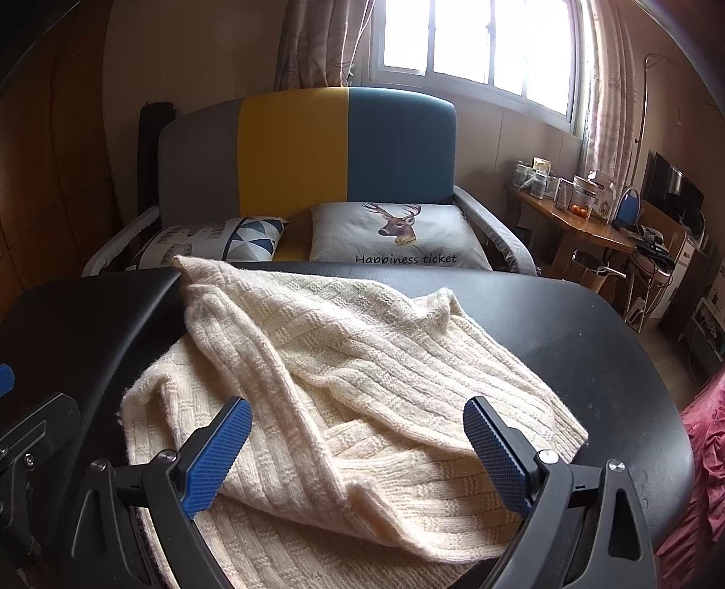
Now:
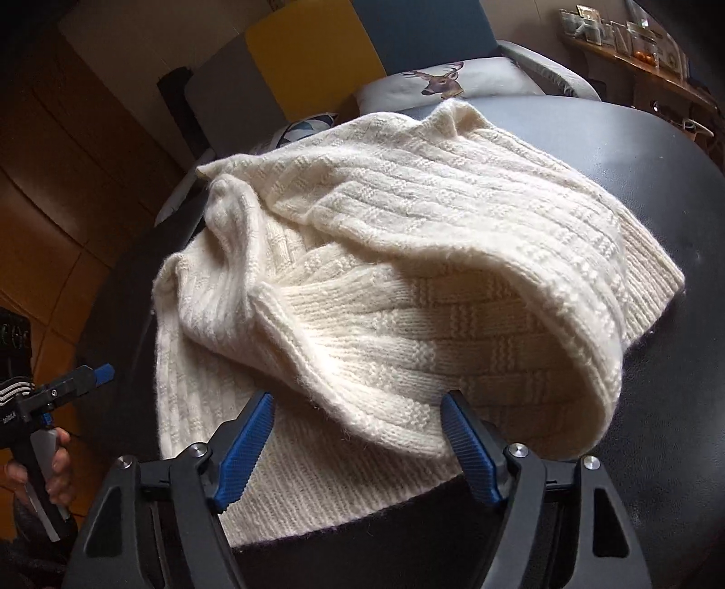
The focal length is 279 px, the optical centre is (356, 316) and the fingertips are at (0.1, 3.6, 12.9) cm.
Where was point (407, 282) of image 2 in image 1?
[436, 464]
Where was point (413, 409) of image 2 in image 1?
[453, 538]
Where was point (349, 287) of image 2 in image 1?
[395, 467]
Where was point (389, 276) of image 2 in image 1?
[424, 460]
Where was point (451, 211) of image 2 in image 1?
[460, 413]
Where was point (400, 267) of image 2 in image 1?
[430, 453]
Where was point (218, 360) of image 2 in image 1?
[247, 512]
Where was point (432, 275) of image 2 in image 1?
[451, 459]
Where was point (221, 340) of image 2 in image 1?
[279, 505]
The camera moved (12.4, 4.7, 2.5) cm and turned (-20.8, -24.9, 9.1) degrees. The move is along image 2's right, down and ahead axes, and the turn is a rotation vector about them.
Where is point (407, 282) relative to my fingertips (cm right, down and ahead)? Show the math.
Match in image 1: (436, 464)
Lens distortion: too large to triangulate
Depth ≈ 13.7 cm
Right of the camera = (x - centre x) × depth / focal length = (407 - 356) × 13.7 / 279 = 2.5 cm
Down from the camera = (y - centre y) × depth / focal length = (282 - 316) × 13.7 / 279 = -1.7 cm
Offset = (right, down, depth) - fingertips = (2.5, -1.7, 13.7) - (0.1, 3.6, 12.9) = (2.4, -5.3, 0.8) cm
If I closed now, would that point be between the fingertips? no
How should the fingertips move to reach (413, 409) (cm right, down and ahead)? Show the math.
Match in image 1: (453, 538)
Lens distortion: too large to triangulate
Depth ≈ 11.5 cm
Right of the camera ≈ 2.5 cm
Down from the camera ≈ 4.1 cm
Offset = (right, down, depth) - fingertips = (2.5, 4.1, 11.5) - (0.1, 3.6, 12.9) = (2.4, 0.5, -1.4) cm
If I closed now, would that point be between the fingertips? maybe
